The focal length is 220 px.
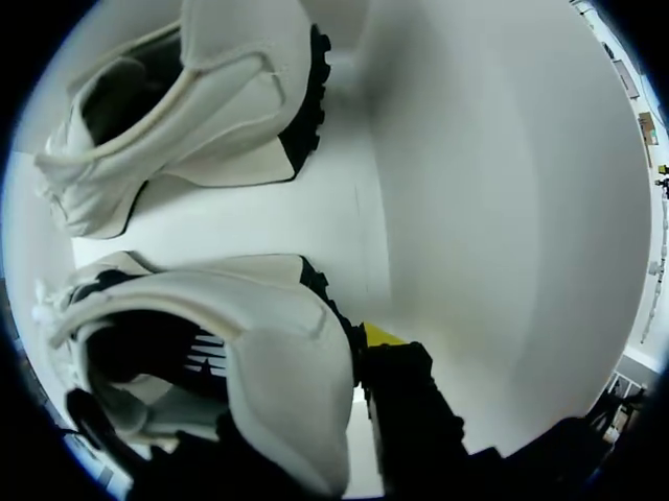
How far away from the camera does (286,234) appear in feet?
0.444

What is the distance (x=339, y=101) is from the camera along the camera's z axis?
0.415 ft

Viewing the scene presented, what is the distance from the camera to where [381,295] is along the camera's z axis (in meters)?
0.145

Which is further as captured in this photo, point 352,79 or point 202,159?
point 352,79

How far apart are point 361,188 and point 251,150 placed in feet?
0.231

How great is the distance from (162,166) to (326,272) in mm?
113

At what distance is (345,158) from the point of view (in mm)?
132

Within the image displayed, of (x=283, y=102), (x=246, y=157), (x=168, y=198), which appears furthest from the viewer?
(x=168, y=198)

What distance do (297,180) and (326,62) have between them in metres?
0.097

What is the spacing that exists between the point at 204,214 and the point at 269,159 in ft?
0.204

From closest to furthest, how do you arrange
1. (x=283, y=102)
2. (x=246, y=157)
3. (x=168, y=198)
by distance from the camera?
(x=283, y=102)
(x=246, y=157)
(x=168, y=198)

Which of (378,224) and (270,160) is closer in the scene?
(270,160)

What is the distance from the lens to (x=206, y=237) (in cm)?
13.0

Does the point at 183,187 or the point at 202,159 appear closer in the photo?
the point at 202,159

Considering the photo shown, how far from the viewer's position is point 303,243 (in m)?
0.137

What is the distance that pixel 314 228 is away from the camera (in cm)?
13.6

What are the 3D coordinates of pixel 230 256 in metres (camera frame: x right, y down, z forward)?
(-0.072, 0.007, 0.133)

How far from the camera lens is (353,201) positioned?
0.447 ft

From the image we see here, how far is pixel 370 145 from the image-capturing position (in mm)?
132

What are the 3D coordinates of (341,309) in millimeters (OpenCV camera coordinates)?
(1, 43, 144)

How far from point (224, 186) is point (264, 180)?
0.096 feet

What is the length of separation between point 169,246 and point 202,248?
0.103 ft

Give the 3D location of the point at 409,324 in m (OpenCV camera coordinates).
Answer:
(0.044, 0.050, 0.128)
